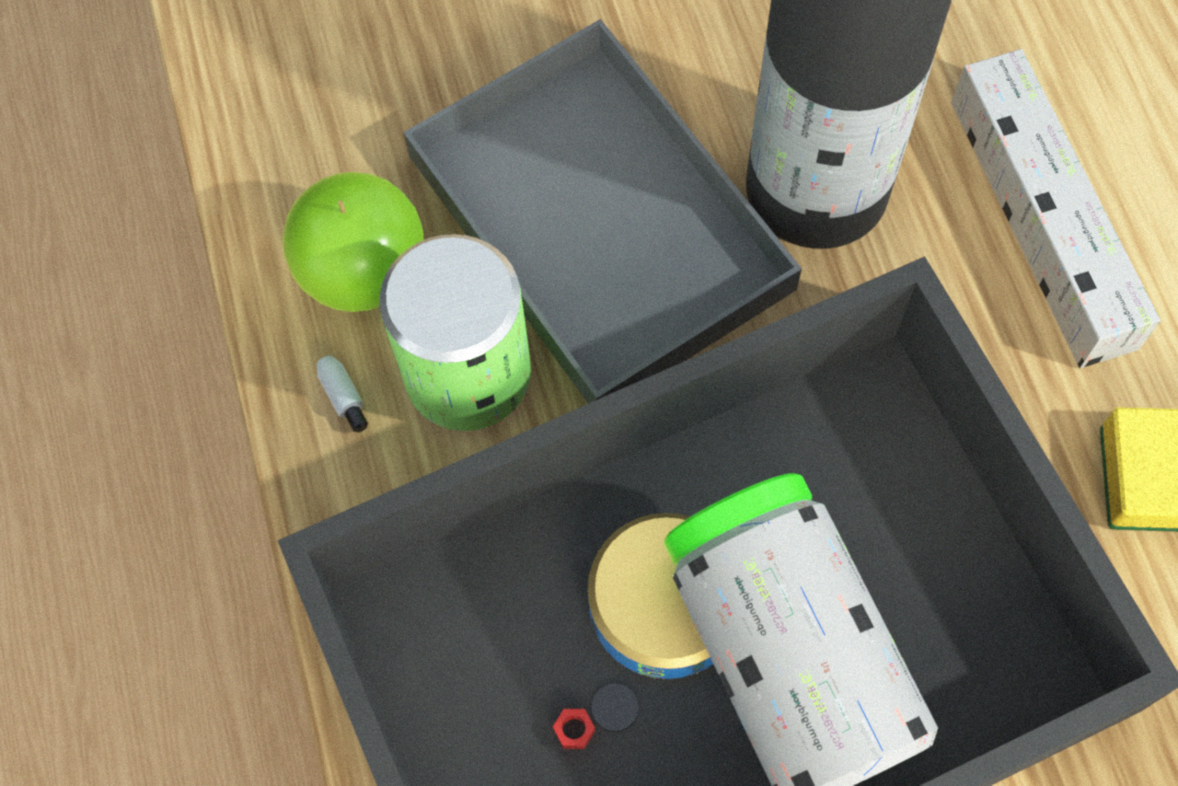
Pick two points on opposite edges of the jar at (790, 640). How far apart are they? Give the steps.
Real size ≈ 8.3 cm
Edge pixels: (719, 676), (872, 600)
Size in the image = sqrt((872 - 719)^2 + (676 - 600)^2) = 171 px
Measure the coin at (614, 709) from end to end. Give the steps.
Real size ≈ 2.5 cm
Edge pixels: (614, 683), (614, 731)
Size in the image = 731 - 683 = 48 px
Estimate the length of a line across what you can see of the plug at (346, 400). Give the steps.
Real size ≈ 4.9 cm
Edge pixels: (323, 358), (362, 430)
Size in the image = sqrt((362 - 323)^2 + (430 - 358)^2) = 82 px
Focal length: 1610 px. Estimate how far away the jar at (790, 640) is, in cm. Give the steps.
Distance = focal length * real size / size in the image = 1610 * 8.3 / 171 = 78.1 cm
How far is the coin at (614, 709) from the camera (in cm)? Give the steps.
Distance = focal length * real size / size in the image = 1610 * 2.5 / 48 = 83.9 cm
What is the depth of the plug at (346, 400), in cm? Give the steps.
Distance = focal length * real size / size in the image = 1610 * 4.9 / 82 = 96.2 cm
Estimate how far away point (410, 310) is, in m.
0.838
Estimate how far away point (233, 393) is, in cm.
166.8
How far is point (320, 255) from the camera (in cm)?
89.9
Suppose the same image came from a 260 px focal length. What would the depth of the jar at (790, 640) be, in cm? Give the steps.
Distance = focal length * real size / size in the image = 260 * 8.3 / 171 = 12.6 cm
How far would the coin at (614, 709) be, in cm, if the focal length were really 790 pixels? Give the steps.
Distance = focal length * real size / size in the image = 790 * 2.5 / 48 = 41.1 cm
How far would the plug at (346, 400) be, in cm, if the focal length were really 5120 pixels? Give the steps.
Distance = focal length * real size / size in the image = 5120 * 4.9 / 82 = 306.0 cm
